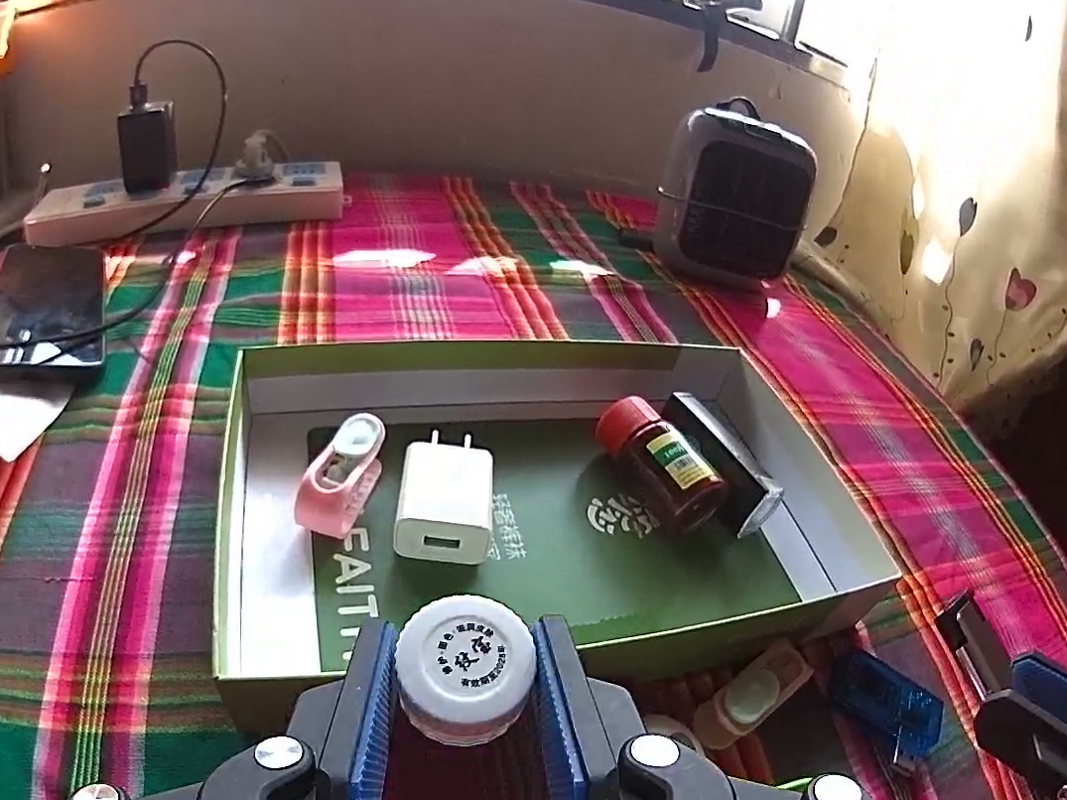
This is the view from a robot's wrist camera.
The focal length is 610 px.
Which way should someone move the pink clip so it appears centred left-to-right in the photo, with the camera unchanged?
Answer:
right
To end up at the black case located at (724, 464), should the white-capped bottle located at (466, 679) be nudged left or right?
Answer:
right
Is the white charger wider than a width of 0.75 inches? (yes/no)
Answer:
Yes
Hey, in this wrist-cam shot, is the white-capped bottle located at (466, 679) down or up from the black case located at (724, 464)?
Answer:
down
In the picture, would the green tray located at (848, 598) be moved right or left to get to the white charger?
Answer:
left
